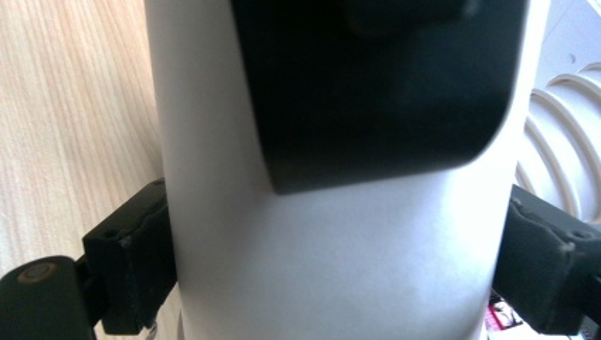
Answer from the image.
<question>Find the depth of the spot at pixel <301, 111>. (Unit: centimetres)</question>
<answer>~4.4cm</answer>
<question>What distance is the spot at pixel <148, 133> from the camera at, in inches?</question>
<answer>~9.4in</answer>
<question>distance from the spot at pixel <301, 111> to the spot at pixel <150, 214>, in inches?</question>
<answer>~1.8in</answer>
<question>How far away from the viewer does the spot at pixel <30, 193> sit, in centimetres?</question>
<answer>~14.5cm</answer>
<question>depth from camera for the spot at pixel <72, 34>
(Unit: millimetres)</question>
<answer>~216mm</answer>
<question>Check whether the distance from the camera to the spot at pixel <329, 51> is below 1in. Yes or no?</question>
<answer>no</answer>
